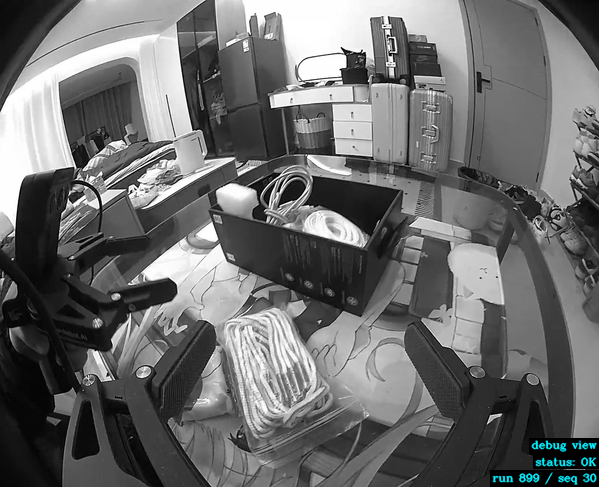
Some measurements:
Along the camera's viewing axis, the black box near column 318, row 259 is 17.9 centimetres out.
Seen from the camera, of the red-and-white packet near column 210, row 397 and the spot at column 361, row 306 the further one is the spot at column 361, row 306.
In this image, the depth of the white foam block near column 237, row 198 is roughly 20.6 centimetres.
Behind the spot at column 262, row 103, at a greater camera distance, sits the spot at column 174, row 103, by 38.1 centimetres.
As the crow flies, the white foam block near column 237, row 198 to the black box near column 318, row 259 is 9.9 centimetres.
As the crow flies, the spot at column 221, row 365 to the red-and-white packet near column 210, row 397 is 2.7 centimetres.
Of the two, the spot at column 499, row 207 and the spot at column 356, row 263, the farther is the spot at column 499, row 207.
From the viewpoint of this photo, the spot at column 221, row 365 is 14.8 centimetres away.
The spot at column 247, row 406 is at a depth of 11.9 centimetres.
